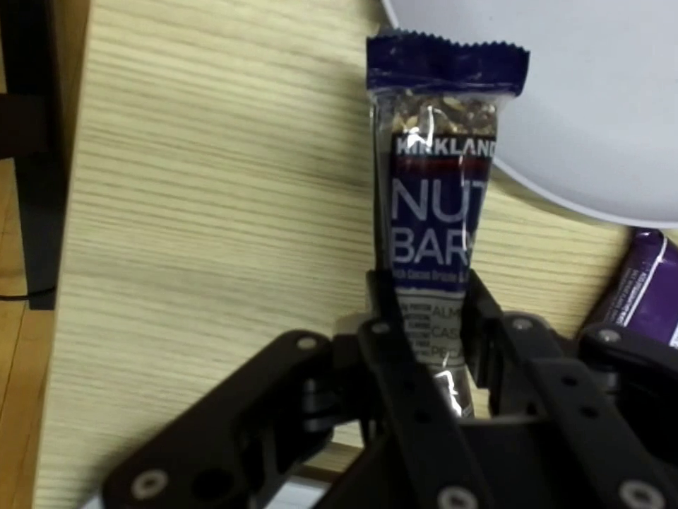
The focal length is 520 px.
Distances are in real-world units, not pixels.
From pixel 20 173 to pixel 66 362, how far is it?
2.403ft

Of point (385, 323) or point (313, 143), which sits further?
point (313, 143)

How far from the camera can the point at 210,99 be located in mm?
187

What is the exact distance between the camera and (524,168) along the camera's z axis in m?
0.20

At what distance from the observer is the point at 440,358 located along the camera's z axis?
0.15m

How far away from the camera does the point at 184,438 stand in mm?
89

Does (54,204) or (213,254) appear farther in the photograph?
(54,204)

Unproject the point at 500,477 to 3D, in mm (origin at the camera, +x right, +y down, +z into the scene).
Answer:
(25, 35, 82)

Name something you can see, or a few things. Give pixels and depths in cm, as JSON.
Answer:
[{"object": "purple wrapper", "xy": [670, 289], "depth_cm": 21.0}, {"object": "nut bar", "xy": [441, 206], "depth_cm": 14.1}]

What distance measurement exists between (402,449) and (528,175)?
144mm

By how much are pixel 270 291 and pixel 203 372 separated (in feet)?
0.15

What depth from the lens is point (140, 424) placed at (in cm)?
21.8

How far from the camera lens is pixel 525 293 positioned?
0.738ft

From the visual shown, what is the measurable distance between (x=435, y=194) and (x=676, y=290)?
134 millimetres

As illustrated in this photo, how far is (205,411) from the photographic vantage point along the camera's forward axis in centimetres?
9.6

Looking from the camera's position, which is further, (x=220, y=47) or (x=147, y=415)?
(x=147, y=415)

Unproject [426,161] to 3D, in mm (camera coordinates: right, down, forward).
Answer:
(23, -25, 138)

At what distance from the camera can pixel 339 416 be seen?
0.12 metres
